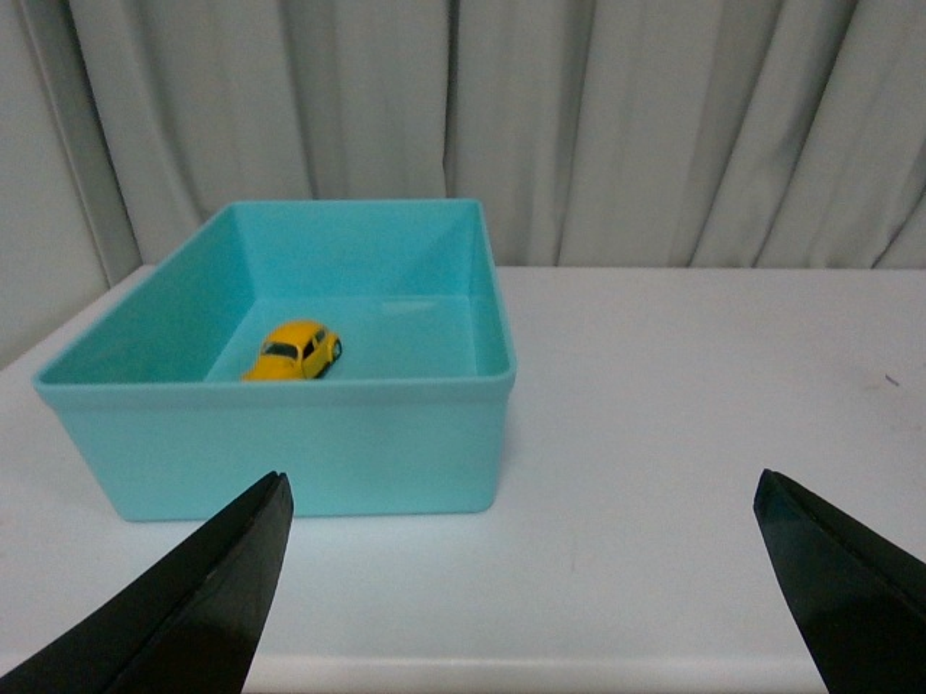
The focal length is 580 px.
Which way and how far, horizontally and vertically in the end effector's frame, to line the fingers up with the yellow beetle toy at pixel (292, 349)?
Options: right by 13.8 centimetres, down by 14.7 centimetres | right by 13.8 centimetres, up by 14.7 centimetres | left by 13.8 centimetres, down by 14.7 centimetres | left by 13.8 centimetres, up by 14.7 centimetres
left by 13.8 centimetres, down by 14.7 centimetres
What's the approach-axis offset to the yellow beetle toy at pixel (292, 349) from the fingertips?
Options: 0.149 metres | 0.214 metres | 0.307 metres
0.307 metres
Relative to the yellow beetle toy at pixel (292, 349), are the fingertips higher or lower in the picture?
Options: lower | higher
lower
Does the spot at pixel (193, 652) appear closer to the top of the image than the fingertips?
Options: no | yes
no
